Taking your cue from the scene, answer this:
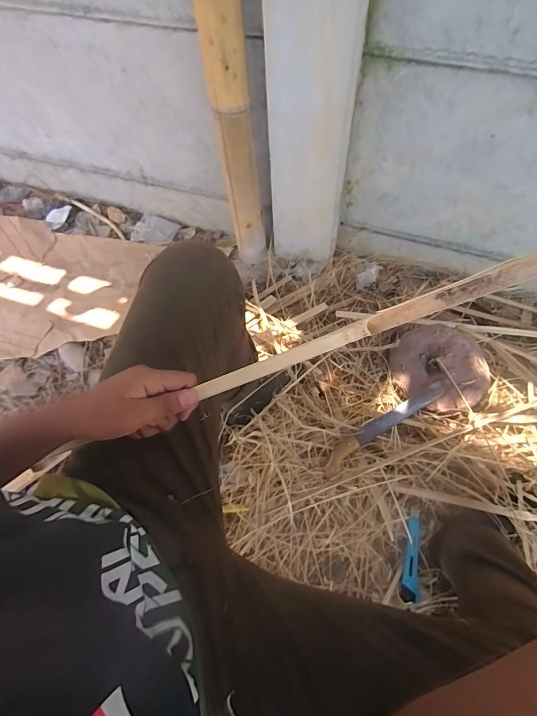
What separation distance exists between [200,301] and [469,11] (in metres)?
0.650

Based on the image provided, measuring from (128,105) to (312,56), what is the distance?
1.939 feet

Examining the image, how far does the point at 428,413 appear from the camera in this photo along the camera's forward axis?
30.26 inches

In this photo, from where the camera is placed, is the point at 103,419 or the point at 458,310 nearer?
the point at 103,419

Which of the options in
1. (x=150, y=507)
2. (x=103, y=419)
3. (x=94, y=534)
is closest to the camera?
(x=94, y=534)

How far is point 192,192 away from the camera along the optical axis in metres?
1.117

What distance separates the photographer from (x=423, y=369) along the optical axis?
0.805 meters

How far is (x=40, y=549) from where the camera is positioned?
0.232 metres

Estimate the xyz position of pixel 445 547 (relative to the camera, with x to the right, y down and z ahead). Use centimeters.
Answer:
(30.8, 32.1, 62.1)

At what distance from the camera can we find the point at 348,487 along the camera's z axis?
72.3 centimetres

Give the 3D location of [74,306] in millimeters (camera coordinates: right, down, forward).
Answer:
(-550, -156, 1082)

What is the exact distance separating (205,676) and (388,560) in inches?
18.49

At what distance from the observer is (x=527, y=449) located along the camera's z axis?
719 millimetres

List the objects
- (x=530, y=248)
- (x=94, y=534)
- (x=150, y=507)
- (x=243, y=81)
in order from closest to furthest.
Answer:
(x=94, y=534), (x=150, y=507), (x=243, y=81), (x=530, y=248)

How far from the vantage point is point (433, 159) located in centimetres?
76.5

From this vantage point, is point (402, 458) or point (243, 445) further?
point (243, 445)

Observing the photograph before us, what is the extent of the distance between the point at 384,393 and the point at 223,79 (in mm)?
723

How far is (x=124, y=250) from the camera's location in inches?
47.18

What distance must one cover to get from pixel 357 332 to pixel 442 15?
0.638 metres

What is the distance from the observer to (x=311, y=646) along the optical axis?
0.345 metres

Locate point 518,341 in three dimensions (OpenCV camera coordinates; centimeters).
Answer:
(62.5, -4.4, 86.1)

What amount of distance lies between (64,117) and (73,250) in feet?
1.254

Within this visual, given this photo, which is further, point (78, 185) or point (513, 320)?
point (78, 185)
